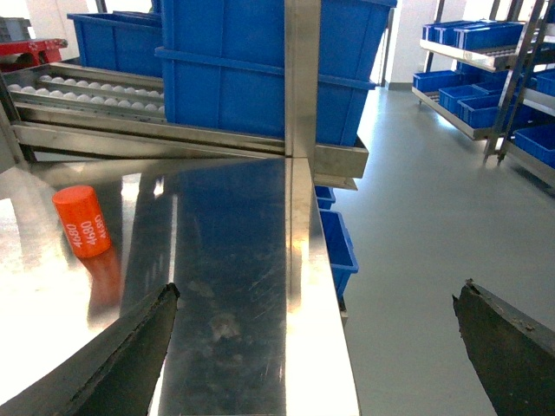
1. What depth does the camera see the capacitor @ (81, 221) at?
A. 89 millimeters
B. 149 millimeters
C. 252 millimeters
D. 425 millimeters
D
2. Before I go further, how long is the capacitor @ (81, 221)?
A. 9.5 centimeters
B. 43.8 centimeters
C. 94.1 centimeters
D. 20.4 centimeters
A
